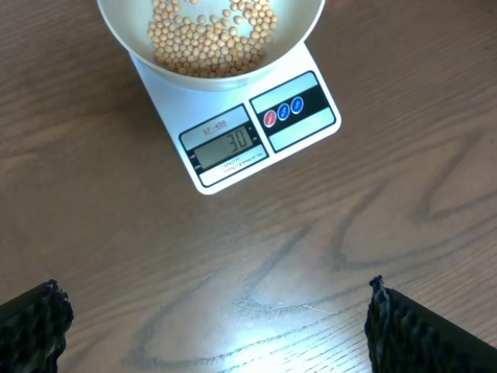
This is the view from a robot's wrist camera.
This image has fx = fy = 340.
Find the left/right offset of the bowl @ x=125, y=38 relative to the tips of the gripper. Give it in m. left by 0.070
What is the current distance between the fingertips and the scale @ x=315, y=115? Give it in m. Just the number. 0.260
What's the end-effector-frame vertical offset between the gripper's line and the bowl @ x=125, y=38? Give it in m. up by 0.062
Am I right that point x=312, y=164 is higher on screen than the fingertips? yes
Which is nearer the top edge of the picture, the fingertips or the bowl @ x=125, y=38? the bowl @ x=125, y=38
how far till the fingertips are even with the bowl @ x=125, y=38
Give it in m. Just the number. 0.198
